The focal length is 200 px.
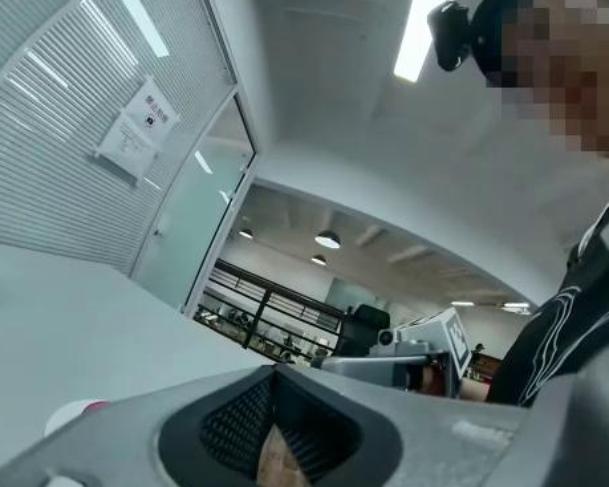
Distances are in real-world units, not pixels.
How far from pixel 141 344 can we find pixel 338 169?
2.463 meters

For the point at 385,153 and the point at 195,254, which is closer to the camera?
the point at 195,254

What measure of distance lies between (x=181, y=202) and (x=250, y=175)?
41.36 inches

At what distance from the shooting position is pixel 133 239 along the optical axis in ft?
3.193

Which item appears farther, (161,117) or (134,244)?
(134,244)

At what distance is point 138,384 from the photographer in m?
0.241

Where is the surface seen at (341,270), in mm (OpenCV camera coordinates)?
(910, 637, 4842)

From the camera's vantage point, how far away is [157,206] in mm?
1100

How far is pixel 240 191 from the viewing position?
2.208 meters

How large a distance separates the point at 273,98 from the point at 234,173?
3.231 ft

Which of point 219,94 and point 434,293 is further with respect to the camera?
point 434,293

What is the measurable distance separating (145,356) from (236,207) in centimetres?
204.8

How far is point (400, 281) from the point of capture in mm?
4824

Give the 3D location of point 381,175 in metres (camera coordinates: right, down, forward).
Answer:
(0.936, -0.826, 2.366)

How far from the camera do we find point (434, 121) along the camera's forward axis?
2353mm

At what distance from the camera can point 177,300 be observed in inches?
67.92

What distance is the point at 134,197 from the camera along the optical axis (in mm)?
904

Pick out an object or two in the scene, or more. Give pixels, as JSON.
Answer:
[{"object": "plate", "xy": [67, 414]}]
